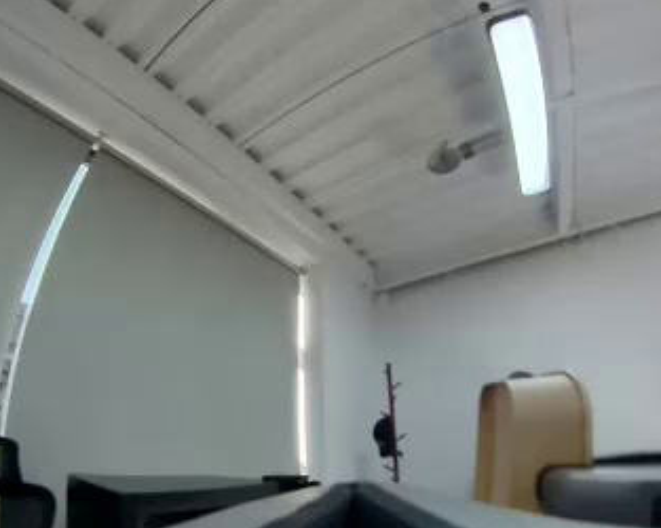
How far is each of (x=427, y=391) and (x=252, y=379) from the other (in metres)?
1.62

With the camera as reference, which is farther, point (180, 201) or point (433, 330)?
point (433, 330)

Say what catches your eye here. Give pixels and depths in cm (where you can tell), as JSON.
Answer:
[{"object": "container", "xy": [531, 434]}, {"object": "mini fridge", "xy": [182, 499], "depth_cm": 38.5}]

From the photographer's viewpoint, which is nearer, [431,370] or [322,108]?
[322,108]

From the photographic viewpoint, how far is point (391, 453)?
188.1 cm

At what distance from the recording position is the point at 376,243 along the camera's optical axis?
2.91 m

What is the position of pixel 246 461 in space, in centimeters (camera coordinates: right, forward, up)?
(-49.5, 155.0, -110.4)

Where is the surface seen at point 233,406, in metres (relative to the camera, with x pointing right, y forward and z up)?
(-0.561, 1.640, -0.793)

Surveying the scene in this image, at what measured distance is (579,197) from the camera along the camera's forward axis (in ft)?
7.42

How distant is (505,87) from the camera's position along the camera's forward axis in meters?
1.28

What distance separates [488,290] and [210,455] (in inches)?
101.38

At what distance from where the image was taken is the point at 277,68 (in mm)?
1597

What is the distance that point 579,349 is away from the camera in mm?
2073

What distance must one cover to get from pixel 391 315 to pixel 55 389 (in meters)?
2.75

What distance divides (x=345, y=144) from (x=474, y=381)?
2116mm

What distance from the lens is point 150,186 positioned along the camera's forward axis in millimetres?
1694

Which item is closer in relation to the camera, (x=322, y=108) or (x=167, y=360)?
(x=167, y=360)

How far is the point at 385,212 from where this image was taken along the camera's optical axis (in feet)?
8.38
